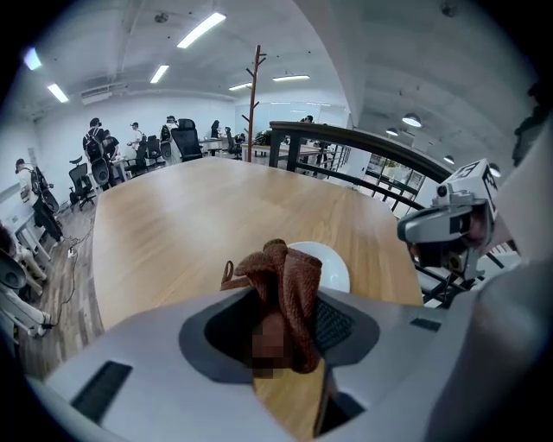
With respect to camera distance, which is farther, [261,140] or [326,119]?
[326,119]

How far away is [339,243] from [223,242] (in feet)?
0.730

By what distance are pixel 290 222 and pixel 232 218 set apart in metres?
0.129

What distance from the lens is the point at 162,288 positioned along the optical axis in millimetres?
134

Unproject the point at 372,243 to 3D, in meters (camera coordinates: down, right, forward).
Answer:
(0.046, 0.214, 0.256)

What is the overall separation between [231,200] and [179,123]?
1766 millimetres

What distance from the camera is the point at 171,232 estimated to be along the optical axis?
0.218m

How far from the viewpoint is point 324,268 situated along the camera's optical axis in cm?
19.1

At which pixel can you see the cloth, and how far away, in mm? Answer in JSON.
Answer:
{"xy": [284, 289], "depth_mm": 75}

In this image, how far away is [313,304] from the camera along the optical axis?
7.1 cm

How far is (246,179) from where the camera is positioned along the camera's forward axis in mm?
489

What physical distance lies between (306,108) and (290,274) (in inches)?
176.82

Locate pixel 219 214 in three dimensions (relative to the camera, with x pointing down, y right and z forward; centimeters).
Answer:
(-2.1, -13.4, 28.6)

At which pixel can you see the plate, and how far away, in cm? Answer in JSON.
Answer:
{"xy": [330, 267], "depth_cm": 19.1}

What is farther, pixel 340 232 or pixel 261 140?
pixel 261 140

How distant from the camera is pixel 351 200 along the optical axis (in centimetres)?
43.9

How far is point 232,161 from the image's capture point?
749 mm

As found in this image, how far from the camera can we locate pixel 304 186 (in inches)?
19.67

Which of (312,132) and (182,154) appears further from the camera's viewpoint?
(182,154)
